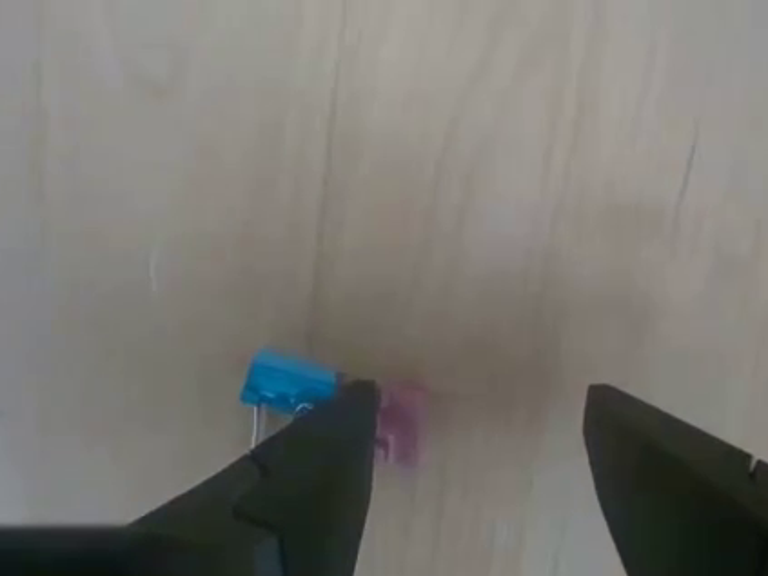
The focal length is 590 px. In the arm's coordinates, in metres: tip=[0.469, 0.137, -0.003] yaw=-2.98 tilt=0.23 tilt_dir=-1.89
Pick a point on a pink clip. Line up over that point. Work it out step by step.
Pink clip: at (396, 422)
Where the gripper would land: (483, 425)
Gap right in the image ≈ -0.016 m
Gap up in the image ≈ 0.002 m
Image right, in the arm's axes = (cos(yaw), sin(yaw)) = (cos(-2.98), sin(-2.98)) = (-0.987, -0.161)
Image up, in the arm's axes = (-sin(yaw), cos(yaw)) = (0.161, -0.987)
Move = gap right · image right + gap up · image up = -0.016 · (-0.987, -0.161) + 0.002 · (0.161, -0.987) = (0.016, 0.001) m
Target = tip + move = (0.469, 0.137) + (0.016, 0.001) = (0.485, 0.138) m
Length of the move = √(0.016² + 0.001²) = 0.016 m
Already lined up (within 0.02 m)? 0.016 < 0.02, so yes
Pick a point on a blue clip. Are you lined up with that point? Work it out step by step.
Blue clip: at (287, 384)
Where the gripper would land: (483, 425)
Gap right in the image ≈ -0.035 m
Gap up in the image ≈ 0.011 m
Image right, in the arm's axes = (cos(yaw), sin(yaw)) = (cos(-2.98), sin(-2.98)) = (-0.987, -0.161)
Image up, in the arm's axes = (-sin(yaw), cos(yaw)) = (0.161, -0.987)
Move = gap right · image right + gap up · image up = -0.035 · (-0.987, -0.161) + 0.011 · (0.161, -0.987) = (0.036, -0.005) m
Target = tip + move = (0.469, 0.137) + (0.036, -0.005) = (0.505, 0.132) m
Length of the move = √(0.036² + (-0.005)²) = 0.036 m
Lined up (within 0.02 m)? 0.036 ≥ 0.02, so no
